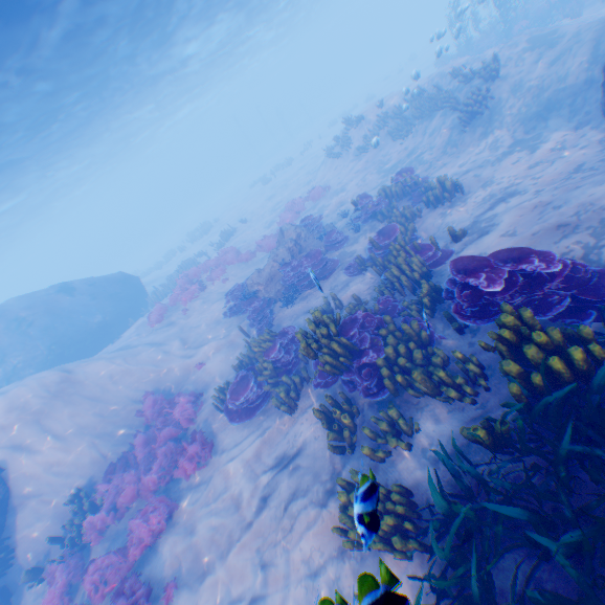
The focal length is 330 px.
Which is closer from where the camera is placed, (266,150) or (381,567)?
(381,567)

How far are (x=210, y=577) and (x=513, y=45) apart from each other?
2101 centimetres

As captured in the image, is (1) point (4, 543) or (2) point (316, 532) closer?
(2) point (316, 532)

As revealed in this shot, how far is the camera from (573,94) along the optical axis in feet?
36.4

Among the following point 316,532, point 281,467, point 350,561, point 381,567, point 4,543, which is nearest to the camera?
point 381,567

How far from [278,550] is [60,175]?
3949 cm

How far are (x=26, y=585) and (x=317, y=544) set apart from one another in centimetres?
953

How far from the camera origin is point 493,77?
13708 millimetres

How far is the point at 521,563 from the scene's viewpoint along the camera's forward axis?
3.55 m

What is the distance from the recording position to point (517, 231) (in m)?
7.43

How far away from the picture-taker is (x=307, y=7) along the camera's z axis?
42957 mm

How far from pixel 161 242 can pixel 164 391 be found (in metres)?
50.4

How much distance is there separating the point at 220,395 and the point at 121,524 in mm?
4342

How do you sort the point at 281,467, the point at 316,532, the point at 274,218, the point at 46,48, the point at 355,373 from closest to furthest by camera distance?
the point at 316,532
the point at 355,373
the point at 281,467
the point at 46,48
the point at 274,218

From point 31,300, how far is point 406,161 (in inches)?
931

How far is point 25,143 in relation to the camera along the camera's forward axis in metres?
20.7

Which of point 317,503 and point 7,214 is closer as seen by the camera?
point 317,503

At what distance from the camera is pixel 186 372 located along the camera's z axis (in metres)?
13.8

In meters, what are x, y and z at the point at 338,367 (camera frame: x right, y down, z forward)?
(0.79, 1.39, 7.24)

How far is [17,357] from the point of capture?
1971 cm

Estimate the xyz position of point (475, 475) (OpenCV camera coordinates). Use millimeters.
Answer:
(2173, 2158, 4231)

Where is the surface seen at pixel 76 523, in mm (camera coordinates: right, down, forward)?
(-6537, 6411, 10086)

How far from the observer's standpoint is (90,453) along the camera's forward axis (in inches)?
449
